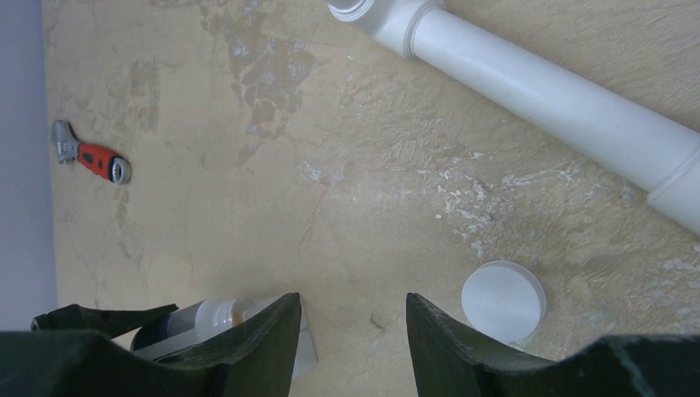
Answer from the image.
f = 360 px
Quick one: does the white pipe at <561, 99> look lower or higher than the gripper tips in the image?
higher
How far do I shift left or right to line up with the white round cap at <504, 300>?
7.7 centimeters right
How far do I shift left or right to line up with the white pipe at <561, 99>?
8.7 centimeters right
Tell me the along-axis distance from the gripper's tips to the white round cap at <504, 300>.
about 1.4 centimeters
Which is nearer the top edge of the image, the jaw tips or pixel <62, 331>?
the jaw tips
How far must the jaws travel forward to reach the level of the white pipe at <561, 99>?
about 5.0 centimeters
